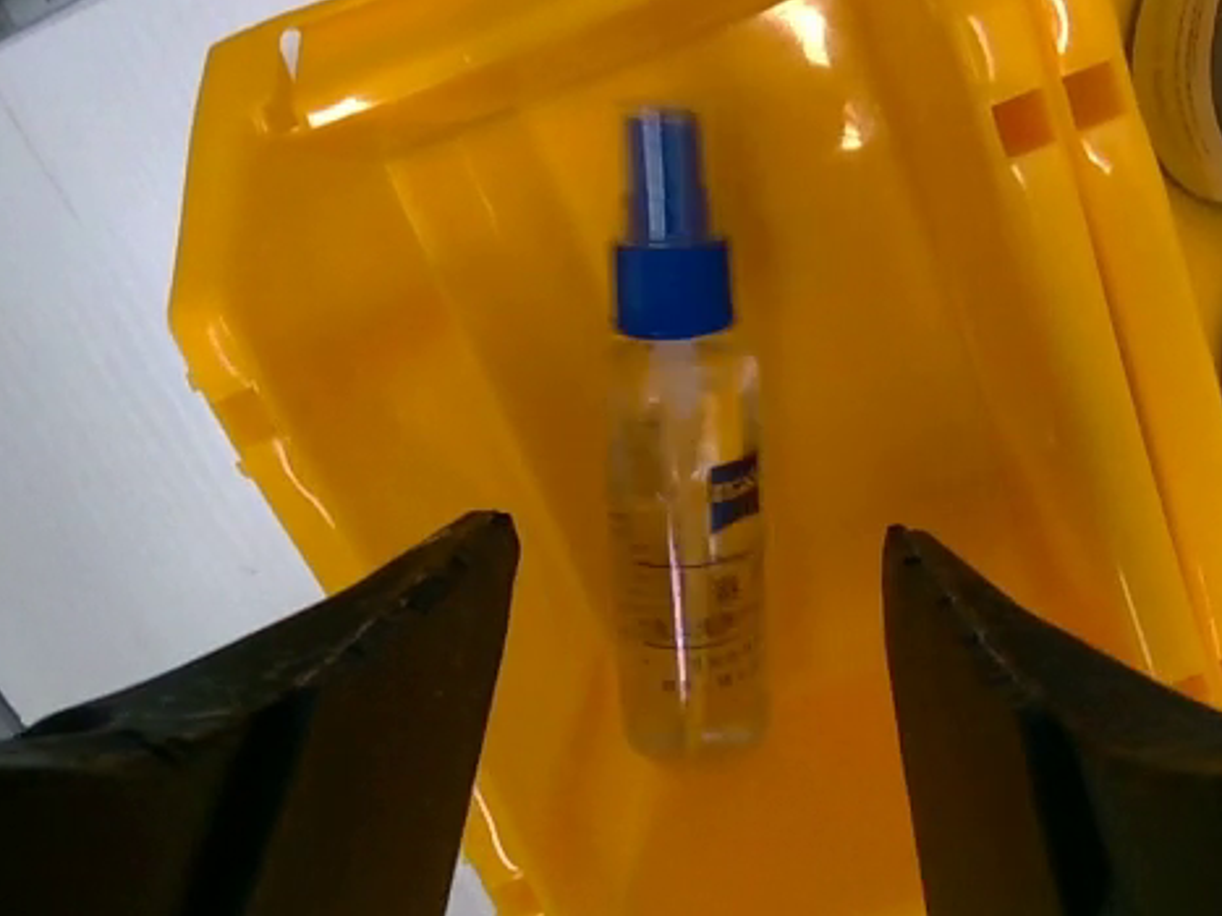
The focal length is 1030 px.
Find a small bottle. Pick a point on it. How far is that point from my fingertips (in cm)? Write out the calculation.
Where the fingertips would meet: at (690, 543), depth ~ 14.9 cm
Small bottle: at (684, 378), depth ~ 18.7 cm
Forward = object depth - fingertip depth = 18.7 - 14.9 = 3.8 cm
Right of the fingertips ~ -0.3 cm
Down from the fingertips ~ -2.6 cm
Distance = sqrt(forward**2 + right**2 + down**2) = sqrt(3.8**2 + (-0.3)**2 + (-2.6)**2) = 4.6 cm
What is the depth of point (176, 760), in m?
0.063
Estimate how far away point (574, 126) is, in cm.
20.1
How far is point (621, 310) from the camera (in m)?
0.185
